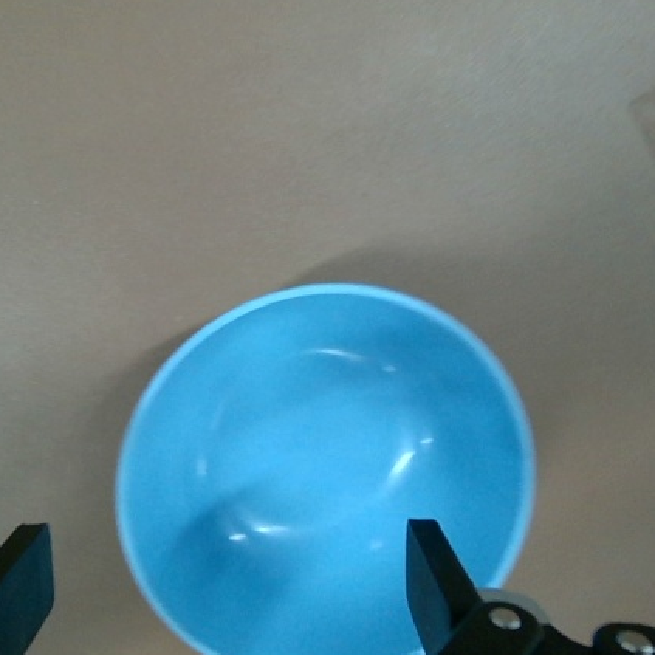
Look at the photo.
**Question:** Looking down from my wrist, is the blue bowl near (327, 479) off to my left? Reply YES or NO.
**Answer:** NO

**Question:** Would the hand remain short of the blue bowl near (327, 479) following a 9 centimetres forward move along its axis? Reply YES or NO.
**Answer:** NO

